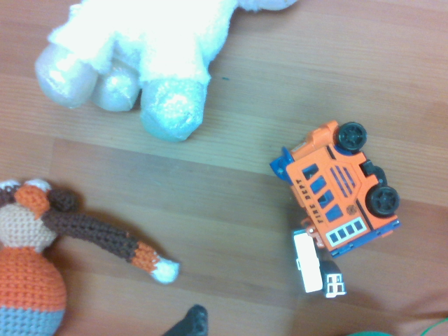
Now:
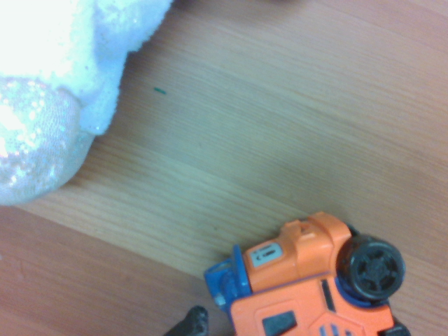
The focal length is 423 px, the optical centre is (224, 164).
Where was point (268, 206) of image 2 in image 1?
[297, 128]
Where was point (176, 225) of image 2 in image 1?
[249, 148]
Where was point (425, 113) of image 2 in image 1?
[375, 57]
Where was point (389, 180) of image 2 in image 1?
[362, 99]
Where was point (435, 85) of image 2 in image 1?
[378, 40]
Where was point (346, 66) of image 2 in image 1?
[324, 41]
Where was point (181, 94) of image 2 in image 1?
[237, 77]
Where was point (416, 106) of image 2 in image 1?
[369, 54]
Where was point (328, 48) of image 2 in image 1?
[313, 34]
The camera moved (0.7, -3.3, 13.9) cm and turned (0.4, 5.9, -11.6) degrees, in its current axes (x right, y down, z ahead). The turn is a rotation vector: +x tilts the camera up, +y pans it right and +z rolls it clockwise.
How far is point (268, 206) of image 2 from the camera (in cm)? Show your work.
In image 1: (297, 128)
Lens distortion: small
Without the rotation = (297, 128) rotated by (-0.4, -5.9, 11.6) degrees = (258, 142)
Parallax in y = 142 - 206 = -64 px
Pixels from centre = 142 - 164 = -22 px
Depth = (focal length * move down - pixels from centre * move ahead) / parallax = (423 * (-3.3) - (-22) * 13.9) / (-64) = (-1395.9 - (-305.8)) / (-64) = -1090.1 / (-64) = 17.0 cm
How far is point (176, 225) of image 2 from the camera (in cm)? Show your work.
In image 1: (249, 148)
Lens distortion: small
Without the rotation = (249, 148) rotated by (-0.4, -5.9, 11.6) degrees = (208, 152)
Parallax in y = 152 - 225 = -73 px
Pixels from centre = 152 - 164 = -12 px
Depth = (focal length * move down - pixels from centre * move ahead) / parallax = (423 * (-3.3) - (-12) * 13.9) / (-73) = (-1395.9 - (-166.8)) / (-73) = -1229.1 / (-73) = 16.8 cm
